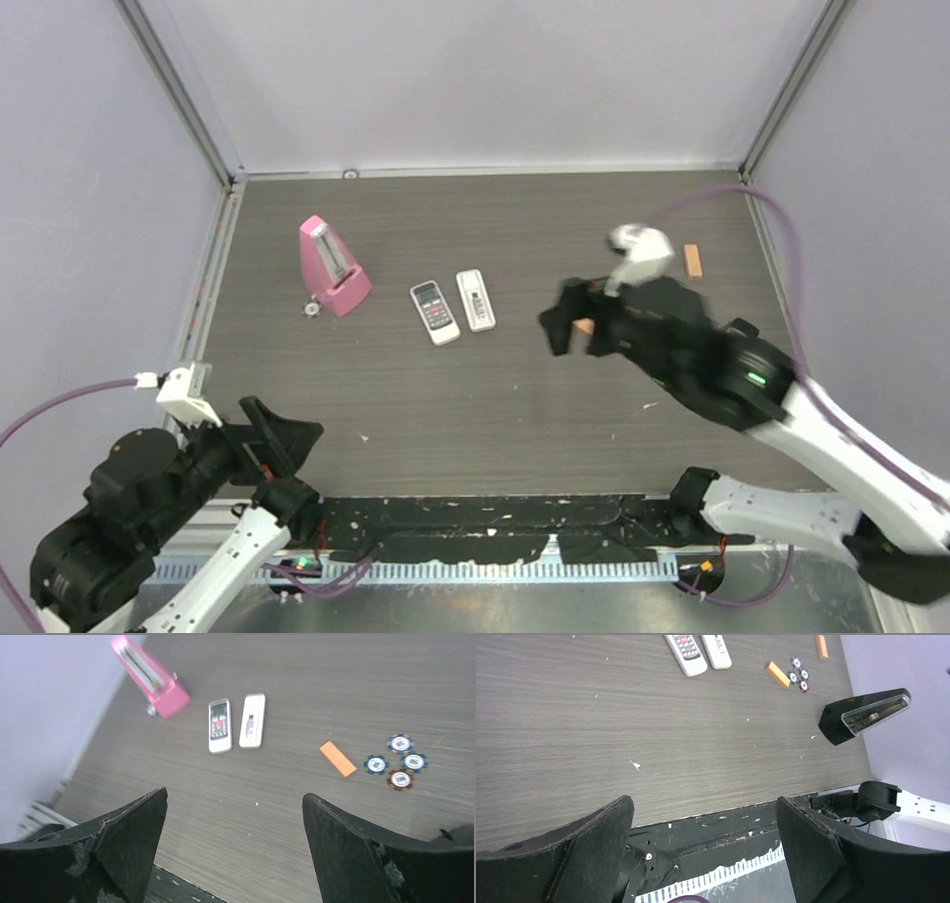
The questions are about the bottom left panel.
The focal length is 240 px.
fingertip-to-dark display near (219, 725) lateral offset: 4.3 centimeters to the left
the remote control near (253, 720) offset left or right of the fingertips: 3.5 centimeters to the right
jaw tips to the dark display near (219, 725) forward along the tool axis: 36.2 centimeters
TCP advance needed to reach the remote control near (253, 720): 34.6 centimeters
